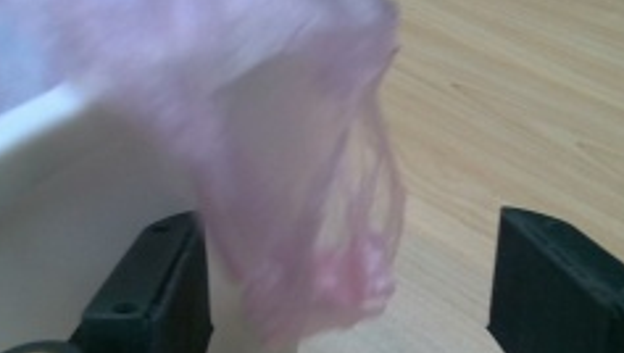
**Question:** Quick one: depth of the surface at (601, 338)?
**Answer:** 70 millimetres

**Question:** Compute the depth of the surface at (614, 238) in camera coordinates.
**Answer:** 253 millimetres

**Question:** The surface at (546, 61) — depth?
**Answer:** 348 millimetres

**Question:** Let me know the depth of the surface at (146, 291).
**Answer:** 72 millimetres

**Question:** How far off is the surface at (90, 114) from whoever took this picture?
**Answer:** 78 millimetres

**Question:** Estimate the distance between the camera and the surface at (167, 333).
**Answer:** 70 millimetres

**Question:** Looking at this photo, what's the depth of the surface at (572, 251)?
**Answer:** 84 millimetres

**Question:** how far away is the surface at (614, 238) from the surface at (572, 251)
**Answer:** 195 millimetres

